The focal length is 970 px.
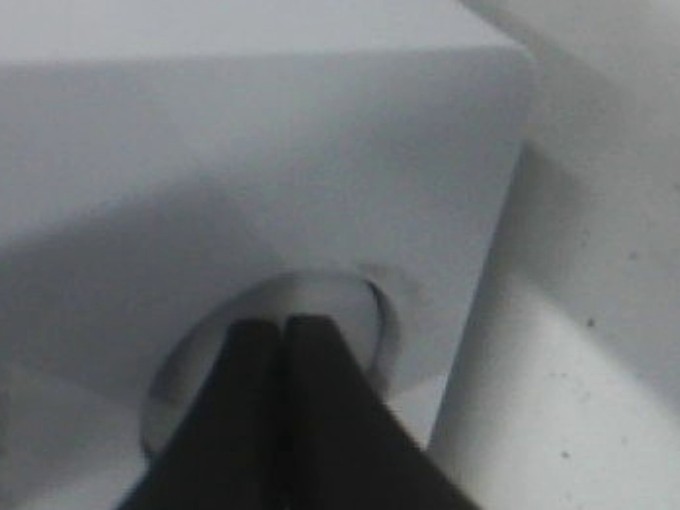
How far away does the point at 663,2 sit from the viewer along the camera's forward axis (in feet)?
0.42

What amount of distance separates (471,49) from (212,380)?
4.8cm

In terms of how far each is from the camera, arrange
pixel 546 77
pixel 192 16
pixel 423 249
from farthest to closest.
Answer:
pixel 546 77
pixel 423 249
pixel 192 16

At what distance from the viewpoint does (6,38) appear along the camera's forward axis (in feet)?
0.29

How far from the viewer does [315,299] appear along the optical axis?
0.12 m

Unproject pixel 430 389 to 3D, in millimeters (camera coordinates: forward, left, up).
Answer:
(143, -13, -19)

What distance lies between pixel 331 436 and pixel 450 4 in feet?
0.20

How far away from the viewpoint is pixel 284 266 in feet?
0.38

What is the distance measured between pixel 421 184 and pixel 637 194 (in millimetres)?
34

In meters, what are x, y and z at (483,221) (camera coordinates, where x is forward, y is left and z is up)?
(0.128, -0.018, 0.004)

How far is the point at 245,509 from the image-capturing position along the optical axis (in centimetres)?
8.0

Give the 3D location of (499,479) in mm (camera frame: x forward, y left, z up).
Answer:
(168, -25, -36)

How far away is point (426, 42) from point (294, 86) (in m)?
0.02

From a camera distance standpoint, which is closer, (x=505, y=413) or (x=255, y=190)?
(x=255, y=190)

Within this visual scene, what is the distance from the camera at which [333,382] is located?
0.10m

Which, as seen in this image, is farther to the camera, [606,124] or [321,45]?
[606,124]

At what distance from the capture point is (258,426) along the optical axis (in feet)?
0.30

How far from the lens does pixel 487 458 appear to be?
0.17 m

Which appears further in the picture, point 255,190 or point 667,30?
point 667,30

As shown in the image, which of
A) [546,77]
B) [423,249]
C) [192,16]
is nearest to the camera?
[192,16]

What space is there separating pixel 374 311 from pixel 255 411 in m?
0.04

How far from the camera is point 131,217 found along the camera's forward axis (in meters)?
0.10

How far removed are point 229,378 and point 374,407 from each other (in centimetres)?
1.5
